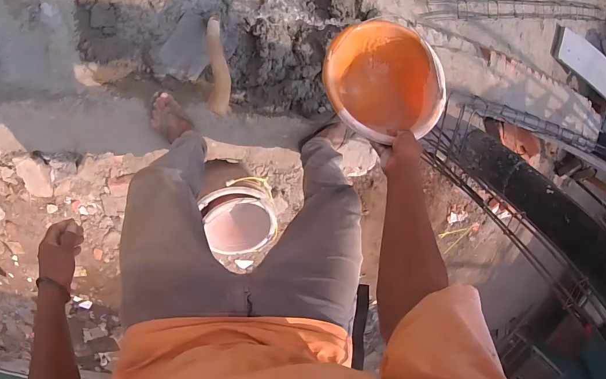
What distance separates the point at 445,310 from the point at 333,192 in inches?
17.84

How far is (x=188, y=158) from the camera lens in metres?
0.839

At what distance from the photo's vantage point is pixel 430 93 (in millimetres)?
680

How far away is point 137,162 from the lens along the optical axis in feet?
3.811

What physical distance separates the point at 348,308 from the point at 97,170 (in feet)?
3.516

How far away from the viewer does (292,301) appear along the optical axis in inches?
20.58

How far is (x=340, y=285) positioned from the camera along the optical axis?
573 mm

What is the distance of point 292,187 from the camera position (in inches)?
56.57

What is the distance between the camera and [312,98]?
3.768ft

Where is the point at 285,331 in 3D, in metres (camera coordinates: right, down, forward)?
(-0.016, 0.202, 0.482)

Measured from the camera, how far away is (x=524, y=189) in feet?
4.174

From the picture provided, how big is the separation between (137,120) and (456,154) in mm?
1186

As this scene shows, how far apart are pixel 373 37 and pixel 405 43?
75 mm

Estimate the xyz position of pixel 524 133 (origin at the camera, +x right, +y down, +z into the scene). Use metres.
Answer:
(1.176, -0.253, 1.553)

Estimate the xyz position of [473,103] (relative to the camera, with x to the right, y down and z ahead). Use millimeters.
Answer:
(693, -313, 1255)

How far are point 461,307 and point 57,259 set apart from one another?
530 millimetres

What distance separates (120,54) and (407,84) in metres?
0.918

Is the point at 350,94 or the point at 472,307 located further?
the point at 350,94

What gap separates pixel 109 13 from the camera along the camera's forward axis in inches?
36.68
